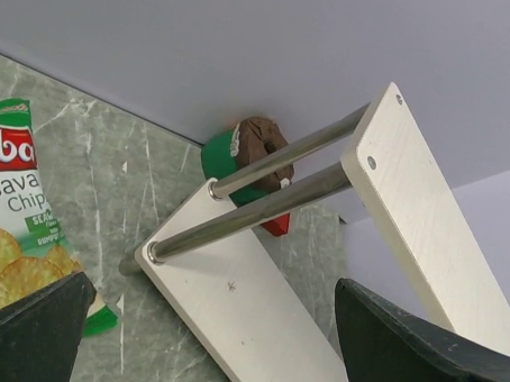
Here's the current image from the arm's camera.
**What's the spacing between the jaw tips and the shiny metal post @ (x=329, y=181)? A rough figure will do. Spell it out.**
Twenty-five centimetres

